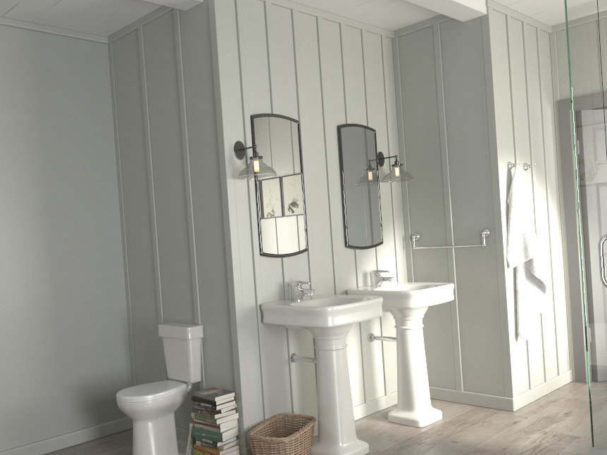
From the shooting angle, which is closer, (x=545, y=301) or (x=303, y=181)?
(x=303, y=181)

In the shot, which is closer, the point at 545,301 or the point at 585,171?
the point at 585,171

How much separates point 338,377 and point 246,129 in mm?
1536

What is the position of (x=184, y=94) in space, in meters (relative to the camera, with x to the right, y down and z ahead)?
(-0.72, -0.81, 3.78)

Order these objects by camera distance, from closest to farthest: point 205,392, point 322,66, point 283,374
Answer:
point 205,392 → point 283,374 → point 322,66

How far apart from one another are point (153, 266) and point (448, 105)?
7.76 feet

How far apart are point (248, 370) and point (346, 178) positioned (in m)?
1.51

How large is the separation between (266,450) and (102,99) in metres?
2.61

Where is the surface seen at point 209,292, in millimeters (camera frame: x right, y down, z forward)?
(-564, 393, 3695)

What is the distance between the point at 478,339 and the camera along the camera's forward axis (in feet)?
14.7

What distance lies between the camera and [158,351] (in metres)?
4.08

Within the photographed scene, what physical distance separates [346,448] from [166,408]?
1056mm

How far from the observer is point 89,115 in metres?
4.20

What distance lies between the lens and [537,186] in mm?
4812

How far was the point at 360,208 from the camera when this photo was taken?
14.5 ft

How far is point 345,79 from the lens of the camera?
4389 mm

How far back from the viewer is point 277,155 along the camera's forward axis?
3.84 meters

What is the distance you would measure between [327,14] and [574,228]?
2.51 m

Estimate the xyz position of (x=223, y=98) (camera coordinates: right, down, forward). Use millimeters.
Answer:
(-456, -735, 3550)

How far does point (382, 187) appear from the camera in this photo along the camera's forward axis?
4.66m

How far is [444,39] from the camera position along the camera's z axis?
4581 mm

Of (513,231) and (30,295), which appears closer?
(30,295)

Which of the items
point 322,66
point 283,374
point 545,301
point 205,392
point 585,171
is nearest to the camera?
point 585,171
